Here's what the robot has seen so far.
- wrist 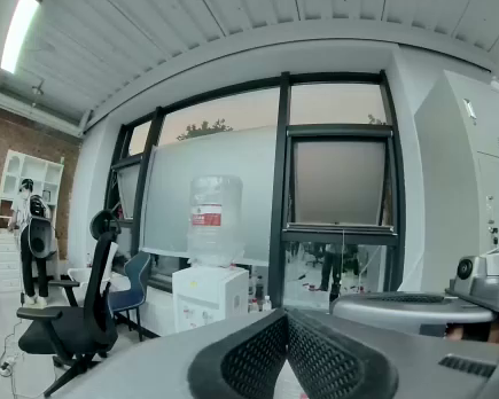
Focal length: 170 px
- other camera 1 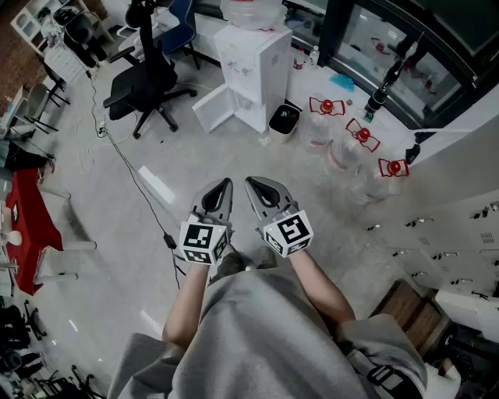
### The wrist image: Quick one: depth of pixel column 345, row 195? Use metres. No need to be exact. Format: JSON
{"answer_m": 1.3}

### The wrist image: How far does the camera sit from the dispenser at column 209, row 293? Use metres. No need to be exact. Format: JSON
{"answer_m": 0.7}

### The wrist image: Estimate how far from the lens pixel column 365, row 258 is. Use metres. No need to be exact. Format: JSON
{"answer_m": 1.2}

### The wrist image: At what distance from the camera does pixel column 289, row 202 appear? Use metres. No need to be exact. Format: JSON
{"answer_m": 1.3}

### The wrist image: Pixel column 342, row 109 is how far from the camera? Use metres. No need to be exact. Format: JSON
{"answer_m": 1.3}

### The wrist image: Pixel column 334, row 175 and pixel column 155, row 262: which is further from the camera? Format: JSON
{"answer": "pixel column 155, row 262"}

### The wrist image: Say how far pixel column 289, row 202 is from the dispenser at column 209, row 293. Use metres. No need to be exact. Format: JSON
{"answer_m": 0.9}

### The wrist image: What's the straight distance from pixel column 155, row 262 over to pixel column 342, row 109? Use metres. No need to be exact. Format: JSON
{"answer_m": 2.5}

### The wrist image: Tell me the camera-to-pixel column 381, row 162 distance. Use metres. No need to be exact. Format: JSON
{"answer_m": 1.2}

